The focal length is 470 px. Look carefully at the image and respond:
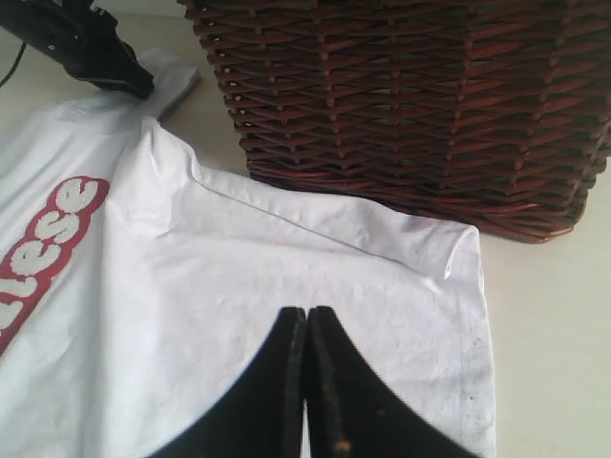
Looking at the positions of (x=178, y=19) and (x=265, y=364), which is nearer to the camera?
(x=265, y=364)

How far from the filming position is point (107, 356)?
1.123 feet

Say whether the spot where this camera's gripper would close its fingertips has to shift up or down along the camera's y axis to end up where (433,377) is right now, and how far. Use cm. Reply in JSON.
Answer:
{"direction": "down", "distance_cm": 7.9}

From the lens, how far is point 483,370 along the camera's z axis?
31.9 cm

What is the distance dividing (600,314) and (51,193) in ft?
1.64

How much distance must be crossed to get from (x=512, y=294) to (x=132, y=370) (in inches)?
11.07

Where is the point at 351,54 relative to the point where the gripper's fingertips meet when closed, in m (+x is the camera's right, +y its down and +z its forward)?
(0.028, -0.130, 0.172)

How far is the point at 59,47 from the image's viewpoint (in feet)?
1.50

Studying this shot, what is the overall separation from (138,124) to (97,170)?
2.98 inches

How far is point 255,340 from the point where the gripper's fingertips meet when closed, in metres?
0.24

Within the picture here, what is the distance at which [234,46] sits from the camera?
0.33 m

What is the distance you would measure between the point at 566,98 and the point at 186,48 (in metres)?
0.50

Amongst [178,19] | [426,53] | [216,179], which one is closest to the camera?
[426,53]

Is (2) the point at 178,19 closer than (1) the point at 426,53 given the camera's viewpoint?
No

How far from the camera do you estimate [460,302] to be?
0.35 metres

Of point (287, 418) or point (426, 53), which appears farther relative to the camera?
point (426, 53)

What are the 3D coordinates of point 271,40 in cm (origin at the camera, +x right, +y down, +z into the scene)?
(-2.1, -10.9, 30.3)

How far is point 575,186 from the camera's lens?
324 mm

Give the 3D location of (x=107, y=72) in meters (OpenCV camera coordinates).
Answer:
(-0.210, -0.148, 0.507)

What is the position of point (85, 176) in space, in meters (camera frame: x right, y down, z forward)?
(-0.230, -0.036, 0.500)

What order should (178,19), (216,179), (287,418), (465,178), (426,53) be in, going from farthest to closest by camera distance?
(178,19) → (216,179) → (465,178) → (426,53) → (287,418)

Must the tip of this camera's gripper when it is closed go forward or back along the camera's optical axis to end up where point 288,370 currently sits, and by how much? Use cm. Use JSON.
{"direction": "back", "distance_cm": 3.5}

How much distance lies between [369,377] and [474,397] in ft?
0.86

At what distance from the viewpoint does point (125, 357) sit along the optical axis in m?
0.34

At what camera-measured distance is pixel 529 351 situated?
32.2 centimetres

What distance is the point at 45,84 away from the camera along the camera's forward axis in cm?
62.9

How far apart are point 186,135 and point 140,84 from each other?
0.09 m
